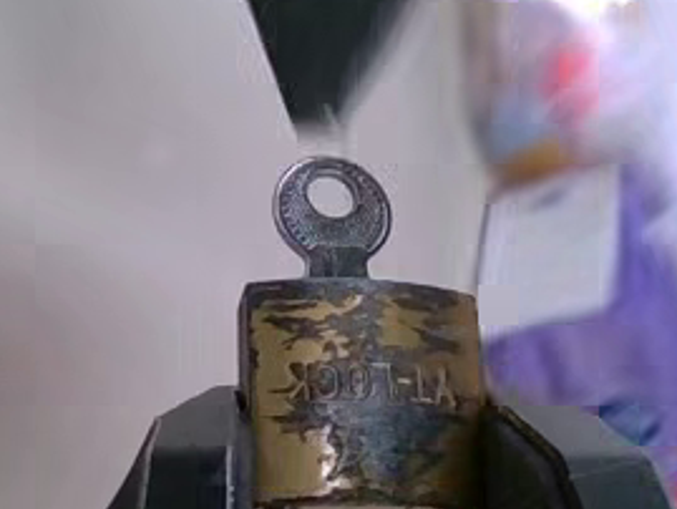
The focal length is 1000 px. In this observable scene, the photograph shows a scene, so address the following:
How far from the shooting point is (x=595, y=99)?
0.40 meters

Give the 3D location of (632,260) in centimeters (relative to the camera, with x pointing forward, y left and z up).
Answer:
(35.8, -9.8, -0.3)

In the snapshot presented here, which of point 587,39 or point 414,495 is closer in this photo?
point 414,495

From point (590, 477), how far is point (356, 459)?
0.072ft

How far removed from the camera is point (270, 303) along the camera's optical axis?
9.9cm

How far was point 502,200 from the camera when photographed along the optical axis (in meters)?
0.41

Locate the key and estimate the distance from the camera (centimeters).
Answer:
(330, 220), 11.1 centimeters

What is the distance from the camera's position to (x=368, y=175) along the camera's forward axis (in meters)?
0.11

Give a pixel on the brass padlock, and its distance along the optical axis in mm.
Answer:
[361, 422], 92 mm

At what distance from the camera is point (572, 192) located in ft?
1.29

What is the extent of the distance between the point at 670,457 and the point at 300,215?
11.75 inches

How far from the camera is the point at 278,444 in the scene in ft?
0.30

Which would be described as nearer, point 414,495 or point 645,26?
point 414,495

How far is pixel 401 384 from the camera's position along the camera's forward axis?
0.311ft

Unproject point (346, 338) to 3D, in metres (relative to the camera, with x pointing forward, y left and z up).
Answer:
(0.096, -0.001, -0.008)

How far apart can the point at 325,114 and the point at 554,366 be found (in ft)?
0.81

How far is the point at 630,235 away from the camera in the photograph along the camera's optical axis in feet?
1.20
